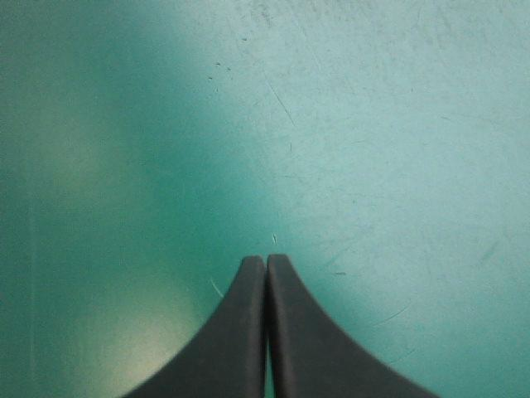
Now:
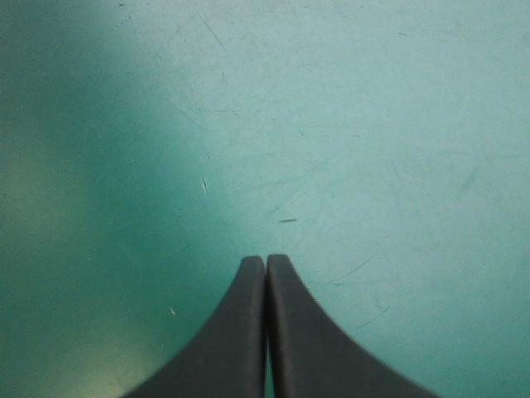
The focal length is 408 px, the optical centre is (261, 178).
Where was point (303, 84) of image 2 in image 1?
[357, 158]
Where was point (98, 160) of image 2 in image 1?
[193, 212]
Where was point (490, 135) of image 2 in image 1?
[512, 215]
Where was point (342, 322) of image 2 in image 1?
[377, 357]
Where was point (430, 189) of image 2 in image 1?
[456, 257]
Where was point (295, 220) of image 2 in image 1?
[344, 273]
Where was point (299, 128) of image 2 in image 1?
[351, 197]
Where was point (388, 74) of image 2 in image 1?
[430, 154]
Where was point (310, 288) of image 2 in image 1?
[353, 329]
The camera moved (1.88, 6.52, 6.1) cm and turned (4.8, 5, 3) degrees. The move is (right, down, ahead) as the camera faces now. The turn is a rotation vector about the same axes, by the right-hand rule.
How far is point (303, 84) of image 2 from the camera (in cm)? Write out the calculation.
In image 1: (357, 158)
Lens distortion: small
Corrected for the turn = (357, 158) rotated by (-4.8, -5, -3) degrees = (320, 188)
Disparity in y = 188 - 84 = 104 px
Pixels from centre = 188 - 178 = 10 px
Depth = (focal length * move down - pixels from centre * move ahead) / disparity = (408 * 6.52 - 10 * 6.1) / 104 = (2660.16 - 61) / 104 = 2599.16 / 104 = 25.0 cm
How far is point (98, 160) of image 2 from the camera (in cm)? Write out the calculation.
In image 1: (193, 212)
Lens distortion: small
Corrected for the turn = (193, 212) rotated by (-4.8, -5, -3) degrees = (158, 252)
Disparity in y = 252 - 160 = 92 px
Pixels from centre = 252 - 178 = 74 px
Depth = (focal length * move down - pixels from centre * move ahead) / disparity = (408 * 6.52 - 74 * 6.1) / 92 = (2660.16 - 451.4) / 92 = 2208.76 / 92 = 24.0 cm
